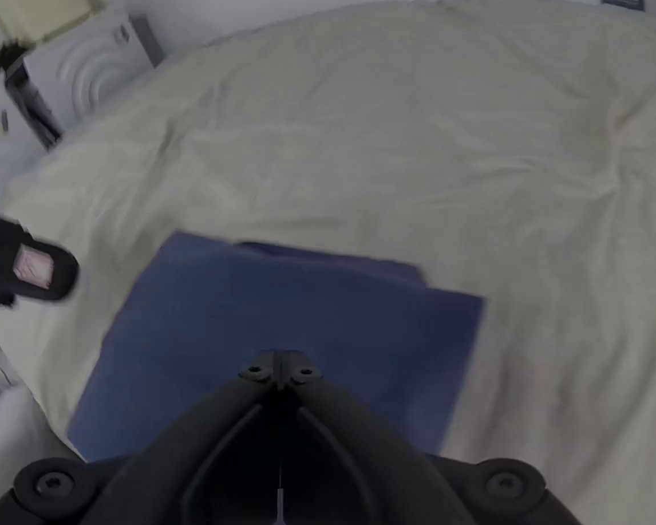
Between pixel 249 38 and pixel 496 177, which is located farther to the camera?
pixel 249 38

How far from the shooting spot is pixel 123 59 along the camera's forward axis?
0.946 metres

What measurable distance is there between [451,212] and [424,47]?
380mm

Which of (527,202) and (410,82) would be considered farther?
(410,82)

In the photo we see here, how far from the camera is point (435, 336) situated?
0.164 metres

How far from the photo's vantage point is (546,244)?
20.7 centimetres

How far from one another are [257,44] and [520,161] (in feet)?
2.413

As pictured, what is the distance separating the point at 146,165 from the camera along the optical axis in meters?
0.393

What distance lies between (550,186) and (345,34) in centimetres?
56.6

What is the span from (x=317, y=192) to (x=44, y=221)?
1.488ft

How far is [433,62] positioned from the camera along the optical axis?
1.327 ft

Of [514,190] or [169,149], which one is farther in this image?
[169,149]

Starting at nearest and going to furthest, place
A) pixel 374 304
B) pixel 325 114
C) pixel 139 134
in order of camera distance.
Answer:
pixel 374 304, pixel 325 114, pixel 139 134

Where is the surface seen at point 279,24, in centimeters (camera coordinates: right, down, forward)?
(-12.8, -72.1, 80.5)

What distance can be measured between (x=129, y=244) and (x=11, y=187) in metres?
0.680

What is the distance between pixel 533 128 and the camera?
275mm

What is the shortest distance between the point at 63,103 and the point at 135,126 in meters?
0.677

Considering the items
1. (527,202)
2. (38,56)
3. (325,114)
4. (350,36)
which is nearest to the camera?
(527,202)

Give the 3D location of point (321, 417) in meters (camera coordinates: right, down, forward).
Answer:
(-0.001, 0.038, 0.074)

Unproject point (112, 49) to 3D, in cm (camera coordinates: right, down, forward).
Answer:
(-83.4, -82.0, 88.6)

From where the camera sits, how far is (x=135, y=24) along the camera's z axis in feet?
3.080

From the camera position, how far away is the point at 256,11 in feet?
3.197

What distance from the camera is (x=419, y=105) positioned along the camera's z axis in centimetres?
34.0
